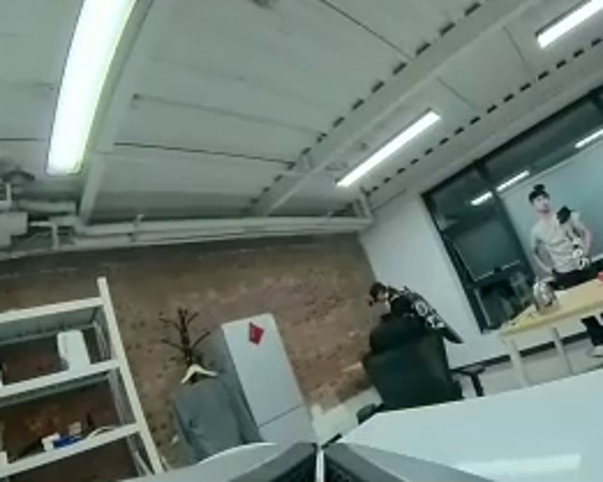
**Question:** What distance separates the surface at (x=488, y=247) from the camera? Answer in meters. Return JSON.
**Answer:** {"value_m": 4.150}

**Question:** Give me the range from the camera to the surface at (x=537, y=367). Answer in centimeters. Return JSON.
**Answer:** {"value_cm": 291.8}

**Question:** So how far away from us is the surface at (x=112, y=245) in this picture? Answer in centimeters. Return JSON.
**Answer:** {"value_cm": 280.1}

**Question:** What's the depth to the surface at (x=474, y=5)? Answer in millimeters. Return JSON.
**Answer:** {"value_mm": 2151}

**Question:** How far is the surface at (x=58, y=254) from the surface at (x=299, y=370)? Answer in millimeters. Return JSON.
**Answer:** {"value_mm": 2570}

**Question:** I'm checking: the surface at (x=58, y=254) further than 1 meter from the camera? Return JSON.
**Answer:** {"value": true}

